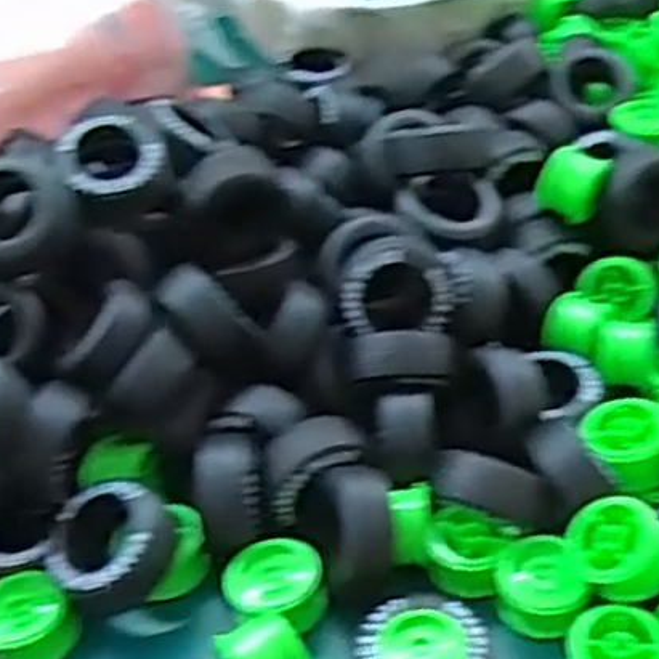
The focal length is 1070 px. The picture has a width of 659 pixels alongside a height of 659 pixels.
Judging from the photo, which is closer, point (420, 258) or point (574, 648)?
point (574, 648)

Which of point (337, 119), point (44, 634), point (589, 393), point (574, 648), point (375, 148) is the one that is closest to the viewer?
point (574, 648)

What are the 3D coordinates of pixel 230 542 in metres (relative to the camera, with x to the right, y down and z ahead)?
(-0.039, 0.085, 0.428)

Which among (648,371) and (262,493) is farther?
(648,371)

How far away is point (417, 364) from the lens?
445mm

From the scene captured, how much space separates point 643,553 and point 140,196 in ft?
0.89

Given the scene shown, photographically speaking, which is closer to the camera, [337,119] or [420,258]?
[420,258]

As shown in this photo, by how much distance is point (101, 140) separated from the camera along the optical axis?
0.50 m

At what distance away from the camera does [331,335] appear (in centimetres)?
47.1

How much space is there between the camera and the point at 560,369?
476 mm

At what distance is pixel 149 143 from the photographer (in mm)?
493

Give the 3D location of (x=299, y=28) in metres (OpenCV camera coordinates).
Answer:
(-0.019, -0.189, 0.676)

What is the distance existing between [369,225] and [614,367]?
12.9 cm

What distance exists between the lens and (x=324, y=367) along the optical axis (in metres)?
0.47

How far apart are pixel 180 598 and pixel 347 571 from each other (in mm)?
81

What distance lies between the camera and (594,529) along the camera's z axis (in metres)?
0.39

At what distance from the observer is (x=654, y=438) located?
0.41 metres

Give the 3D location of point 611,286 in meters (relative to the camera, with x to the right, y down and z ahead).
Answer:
(0.137, -0.021, 0.508)

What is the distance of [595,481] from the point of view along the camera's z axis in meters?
0.40

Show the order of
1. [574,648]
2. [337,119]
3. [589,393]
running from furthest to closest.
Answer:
1. [337,119]
2. [589,393]
3. [574,648]

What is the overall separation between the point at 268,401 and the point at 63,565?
10.2 centimetres

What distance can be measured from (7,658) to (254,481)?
0.367ft

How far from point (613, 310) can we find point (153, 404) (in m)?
0.22
